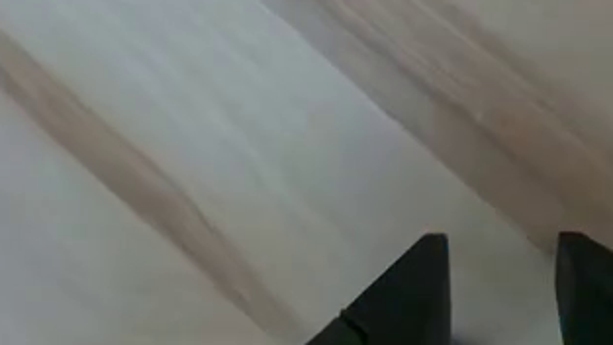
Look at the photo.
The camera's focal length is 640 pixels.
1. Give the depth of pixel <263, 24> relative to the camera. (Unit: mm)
118
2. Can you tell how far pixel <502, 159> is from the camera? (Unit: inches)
4.2
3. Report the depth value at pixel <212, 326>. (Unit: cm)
13.1
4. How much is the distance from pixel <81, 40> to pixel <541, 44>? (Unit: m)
0.086
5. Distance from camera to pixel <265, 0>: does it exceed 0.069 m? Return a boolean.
true
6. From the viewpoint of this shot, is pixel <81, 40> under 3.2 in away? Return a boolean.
false
